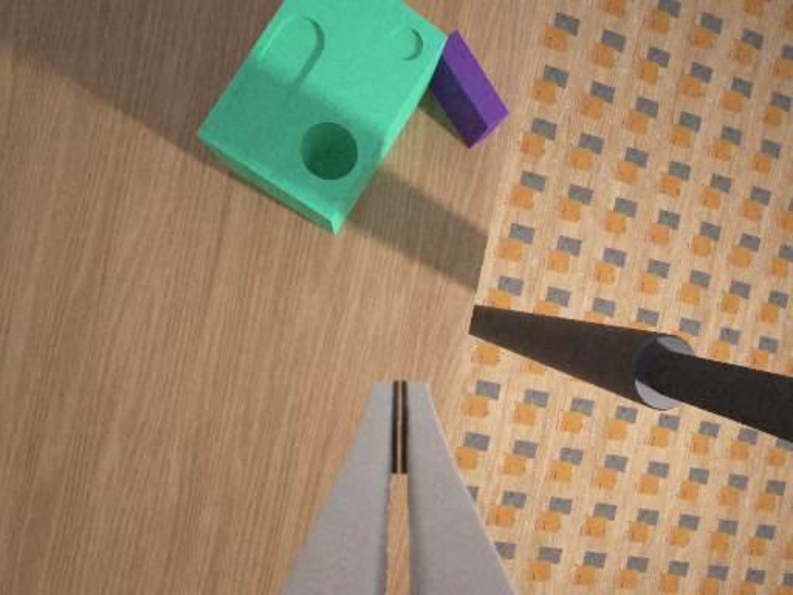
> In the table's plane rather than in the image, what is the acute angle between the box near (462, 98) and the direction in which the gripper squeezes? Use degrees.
54
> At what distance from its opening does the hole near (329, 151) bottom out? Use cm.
5.6
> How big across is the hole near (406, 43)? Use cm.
2.7
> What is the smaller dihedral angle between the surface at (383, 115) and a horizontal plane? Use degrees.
0
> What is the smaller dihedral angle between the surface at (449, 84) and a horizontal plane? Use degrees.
89
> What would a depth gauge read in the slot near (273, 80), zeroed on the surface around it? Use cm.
0.4
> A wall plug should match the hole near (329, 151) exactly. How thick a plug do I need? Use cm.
4.6
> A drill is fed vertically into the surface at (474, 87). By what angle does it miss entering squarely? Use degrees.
1
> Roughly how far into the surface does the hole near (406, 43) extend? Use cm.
0.3
